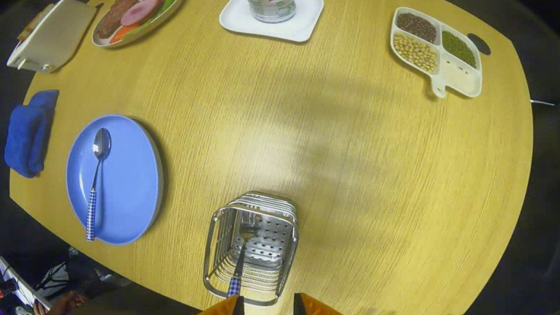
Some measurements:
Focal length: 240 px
camera range to the surface at <137, 279>	29.9 centimetres
Euclidean distance the round wooden tabletop at <309, 151> to the spoon at <96, 181>	32.4 centimetres
Euclidean the surface at <122, 240>–the surface at <405, 305>	44.9 centimetres
the surface at <268, 186> → the surface at <137, 279> length	29.2 centimetres
the surface at <122, 240> z distance from camera	27.5 centimetres
the spoon at <96, 181> camera depth	29.5 centimetres
the round wooden tabletop at <309, 151> camera depth	28.7 centimetres
the surface at <170, 177> depth value	30.0 centimetres
